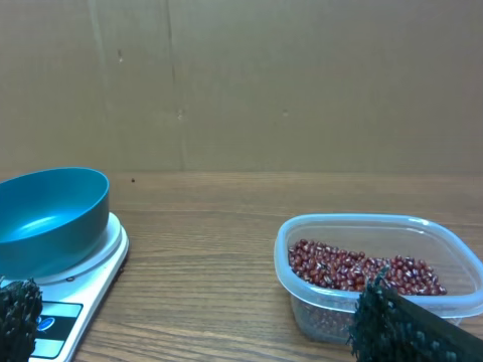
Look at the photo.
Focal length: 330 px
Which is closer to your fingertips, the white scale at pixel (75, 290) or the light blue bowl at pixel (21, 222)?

the white scale

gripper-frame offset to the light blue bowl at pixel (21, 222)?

left 23.2 cm, then down 15.1 cm, then forward 28.1 cm

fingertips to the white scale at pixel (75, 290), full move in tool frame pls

left 13.2 cm, then down 17.4 cm, then forward 18.7 cm

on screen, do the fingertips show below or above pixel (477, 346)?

above

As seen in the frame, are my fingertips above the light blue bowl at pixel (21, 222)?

no

